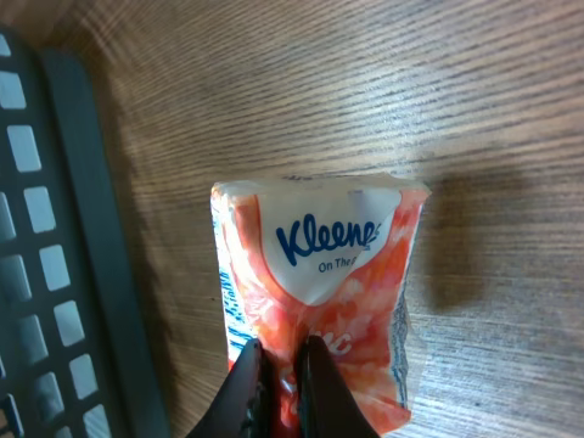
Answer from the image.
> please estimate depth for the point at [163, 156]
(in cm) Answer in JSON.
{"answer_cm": 22.6}
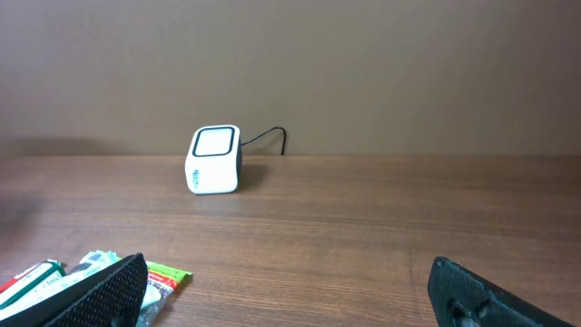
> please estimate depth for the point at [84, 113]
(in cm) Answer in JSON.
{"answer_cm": 69.4}
